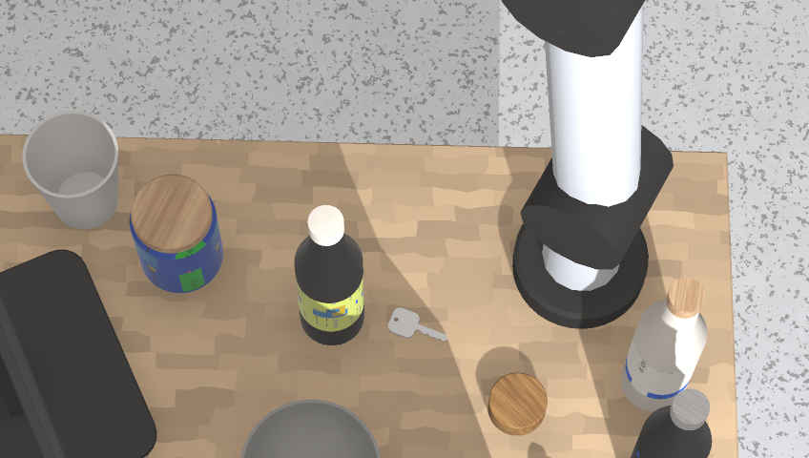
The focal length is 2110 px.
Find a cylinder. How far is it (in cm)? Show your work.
Position in the image: (517, 404)
Edge pixels: (512, 434), (522, 373)
Size in pixels = √((522 − 512)² + (434 − 373)²) = 62 px
True size ≈ 5.6 cm
Depth = focal length × true size / size in pixels = 2110 × 5.6 / 62 = 190.6 cm
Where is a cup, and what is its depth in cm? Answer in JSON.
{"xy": [74, 167], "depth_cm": 200.3}
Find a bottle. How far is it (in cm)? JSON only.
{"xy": [676, 429], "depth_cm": 171.5}
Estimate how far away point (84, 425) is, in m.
1.915
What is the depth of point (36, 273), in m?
1.969
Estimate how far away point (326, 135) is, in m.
3.004
